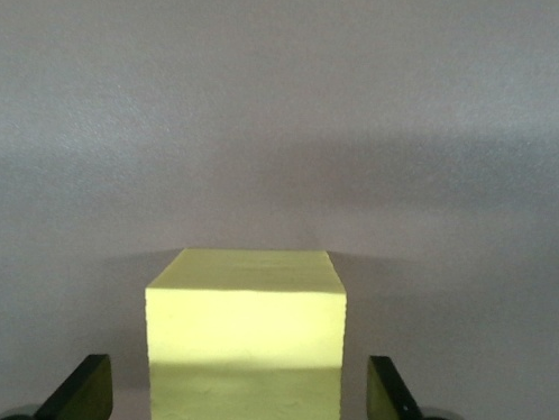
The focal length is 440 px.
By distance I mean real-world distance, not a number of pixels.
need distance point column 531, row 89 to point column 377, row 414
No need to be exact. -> 6 inches
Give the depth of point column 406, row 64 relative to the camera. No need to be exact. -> 7 inches
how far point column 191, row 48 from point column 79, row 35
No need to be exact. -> 2 inches
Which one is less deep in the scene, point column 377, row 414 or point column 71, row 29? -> point column 377, row 414
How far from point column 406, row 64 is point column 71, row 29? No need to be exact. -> 6 inches
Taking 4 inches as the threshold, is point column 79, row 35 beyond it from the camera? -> yes
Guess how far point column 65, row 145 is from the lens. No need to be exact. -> 7 inches
